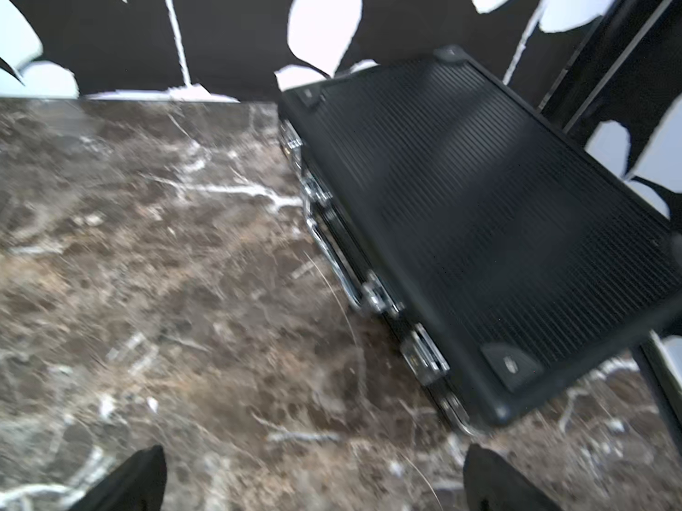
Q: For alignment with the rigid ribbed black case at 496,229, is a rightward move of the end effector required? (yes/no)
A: yes
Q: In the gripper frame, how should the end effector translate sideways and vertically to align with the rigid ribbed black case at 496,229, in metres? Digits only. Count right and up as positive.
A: (0.125, 0.024)
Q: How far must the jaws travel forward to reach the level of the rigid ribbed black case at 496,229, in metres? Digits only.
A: 0.143
